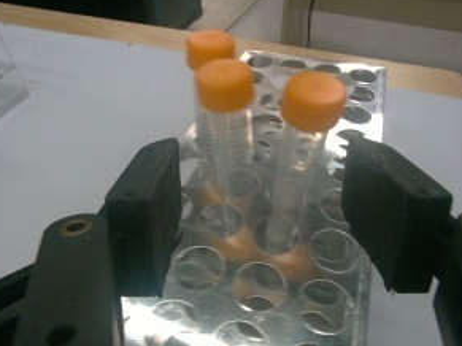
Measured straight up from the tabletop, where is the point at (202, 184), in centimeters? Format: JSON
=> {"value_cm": 7.4}
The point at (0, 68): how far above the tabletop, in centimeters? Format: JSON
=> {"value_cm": 3.6}
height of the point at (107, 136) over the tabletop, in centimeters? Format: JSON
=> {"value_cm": 0.0}
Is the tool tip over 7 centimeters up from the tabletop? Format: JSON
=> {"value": true}
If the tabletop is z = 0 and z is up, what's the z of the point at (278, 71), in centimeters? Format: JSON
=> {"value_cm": 7.3}
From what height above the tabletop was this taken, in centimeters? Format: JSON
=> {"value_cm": 19.4}
